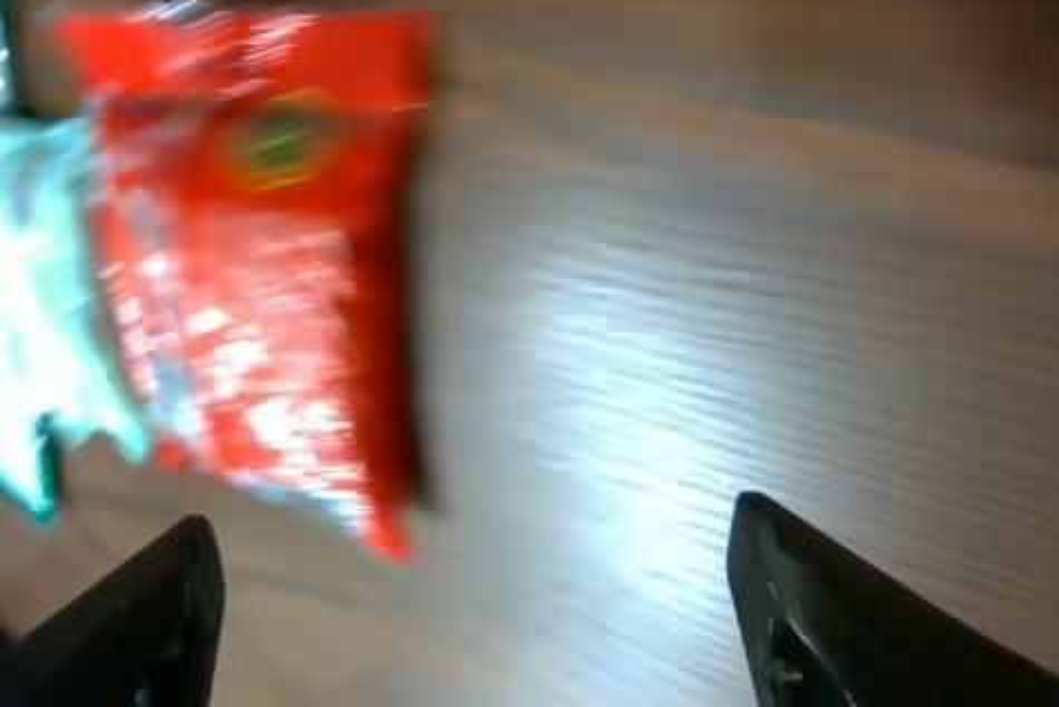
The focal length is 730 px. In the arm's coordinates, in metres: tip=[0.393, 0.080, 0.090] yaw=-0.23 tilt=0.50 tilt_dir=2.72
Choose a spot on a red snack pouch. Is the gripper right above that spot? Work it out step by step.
Red snack pouch: at (257, 101)
Where the gripper would land: (652, 323)
Gap right in the picture: about -0.108 m
Gap up in the picture: about 0.050 m
Picture right, in the arm's axes = (cos(yaw), sin(yaw)) = (cos(-0.23), sin(-0.23)) = (0.974, -0.228)
Picture up, in the arm's axes = (-sin(yaw), cos(yaw)) = (0.228, 0.974)
Move = gap right * picture right + gap up * picture up = -0.108 * (0.974, -0.228) + 0.050 * (0.228, 0.974) = (-0.094, 0.073) m
Target = tip + move = (0.393, 0.080) + (-0.094, 0.073) = (0.299, 0.153) m
Distance to move = sqrt((-0.094)^2 + 0.073^2) = 0.119 m
Lined up (within 0.02 m)? 0.119 >= 0.02, so no
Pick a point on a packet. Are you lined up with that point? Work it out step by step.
Packet: at (34, 382)
Where the gripper would land: (652, 323)
Gap right in the picture: about -0.245 m
Gap up in the picture: about -0.068 m
Picture right, in the arm's axes = (cos(yaw), sin(yaw)) = (cos(-0.23), sin(-0.23)) = (0.974, -0.228)
Picture up, in the arm's axes = (-sin(yaw), cos(yaw)) = (0.228, 0.974)
Move = gap right * picture right + gap up * picture up = -0.245 * (0.974, -0.228) + (-0.068) * (0.228, 0.974) = (-0.254, -0.010) m
Target = tip + move = (0.393, 0.080) + (-0.254, -0.010) = (0.139, 0.070) m
Distance to move = sqrt((-0.254)^2 + (-0.010)^2) = 0.254 m
Lined up (within 0.02 m)? 0.254 >= 0.02, so no
